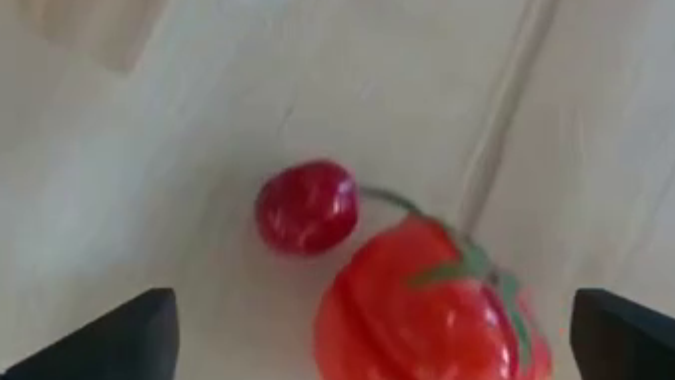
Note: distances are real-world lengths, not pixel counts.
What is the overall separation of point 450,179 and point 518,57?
4.2 centimetres

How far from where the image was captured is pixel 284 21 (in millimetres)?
180

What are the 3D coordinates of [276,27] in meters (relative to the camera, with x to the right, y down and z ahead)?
(-0.017, -0.044, 0.179)

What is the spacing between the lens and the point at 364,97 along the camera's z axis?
184 mm

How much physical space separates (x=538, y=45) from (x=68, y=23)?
0.434 feet

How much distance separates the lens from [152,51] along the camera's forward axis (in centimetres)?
17.1

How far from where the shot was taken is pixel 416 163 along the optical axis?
187mm

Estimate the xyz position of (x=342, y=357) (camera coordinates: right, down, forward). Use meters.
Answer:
(0.001, 0.040, 0.156)

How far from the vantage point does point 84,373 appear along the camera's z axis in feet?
0.24

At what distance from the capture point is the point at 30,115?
0.16m

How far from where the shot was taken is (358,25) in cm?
18.4

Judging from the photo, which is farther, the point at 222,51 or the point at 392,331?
the point at 222,51

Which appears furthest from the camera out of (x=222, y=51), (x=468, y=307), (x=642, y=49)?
(x=642, y=49)

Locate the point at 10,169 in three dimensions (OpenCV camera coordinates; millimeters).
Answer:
(-82, -5, 163)

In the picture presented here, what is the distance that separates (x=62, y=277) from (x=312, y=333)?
0.220 feet

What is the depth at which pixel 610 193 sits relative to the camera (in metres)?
0.20

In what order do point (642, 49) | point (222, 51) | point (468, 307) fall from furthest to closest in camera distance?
point (642, 49) > point (222, 51) > point (468, 307)

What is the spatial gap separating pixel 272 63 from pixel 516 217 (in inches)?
3.30

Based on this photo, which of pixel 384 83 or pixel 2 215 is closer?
pixel 2 215

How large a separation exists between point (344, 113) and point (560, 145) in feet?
0.22

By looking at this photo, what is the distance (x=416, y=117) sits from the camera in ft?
0.61

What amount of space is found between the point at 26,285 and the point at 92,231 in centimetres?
2.1

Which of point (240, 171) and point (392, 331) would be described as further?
point (240, 171)
